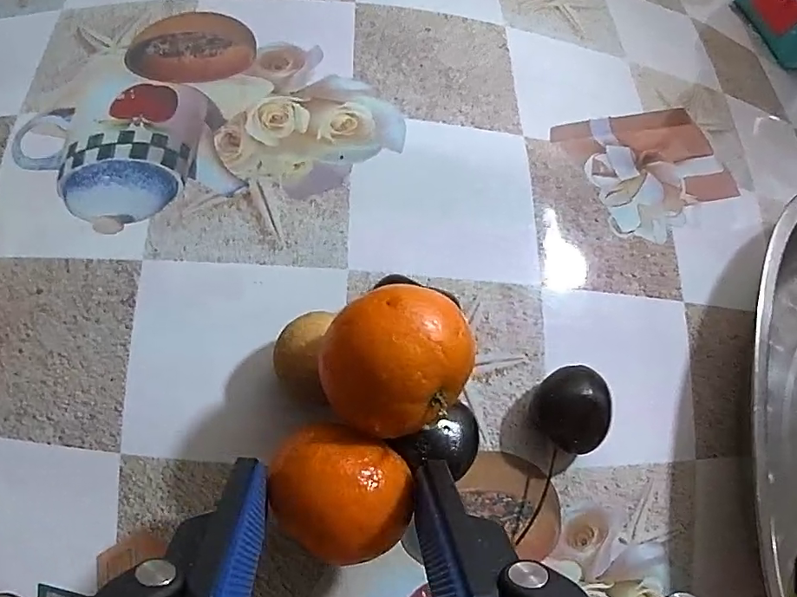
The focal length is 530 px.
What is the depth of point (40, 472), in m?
0.141
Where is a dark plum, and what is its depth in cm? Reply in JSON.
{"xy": [447, 437], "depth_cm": 13.1}
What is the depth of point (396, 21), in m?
0.191
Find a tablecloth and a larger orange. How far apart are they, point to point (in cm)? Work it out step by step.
Tablecloth: pixel (186, 329), depth ≈ 15.6 cm
Larger orange: pixel (395, 357), depth ≈ 10.7 cm
Difference across the image ≈ 5.7 cm
Depth difference = 15.6 − 10.7 = 4.9 cm
Distance = √(difference across the image² + depth difference²) = √(5.7² + 4.9²) = 7.5 cm
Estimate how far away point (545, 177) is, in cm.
18.0
